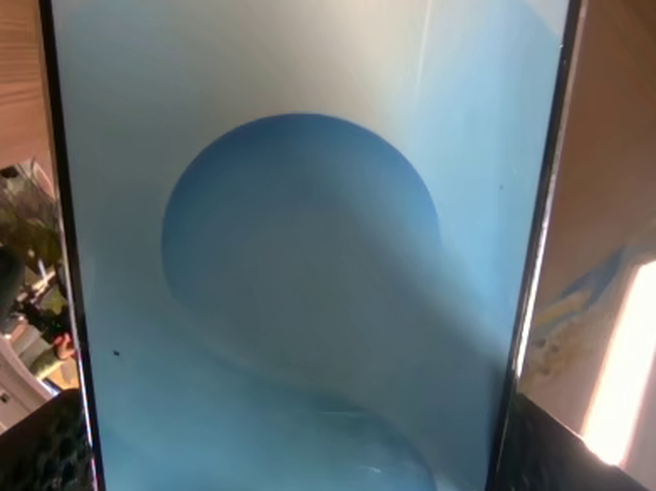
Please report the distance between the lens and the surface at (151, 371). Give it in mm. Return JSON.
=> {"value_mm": 88}
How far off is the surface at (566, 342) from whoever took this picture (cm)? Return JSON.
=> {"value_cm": 290.6}
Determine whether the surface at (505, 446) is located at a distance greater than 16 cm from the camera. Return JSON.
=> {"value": false}
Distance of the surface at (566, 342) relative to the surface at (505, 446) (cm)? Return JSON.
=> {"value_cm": 309.9}
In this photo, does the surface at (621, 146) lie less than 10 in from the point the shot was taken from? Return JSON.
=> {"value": false}
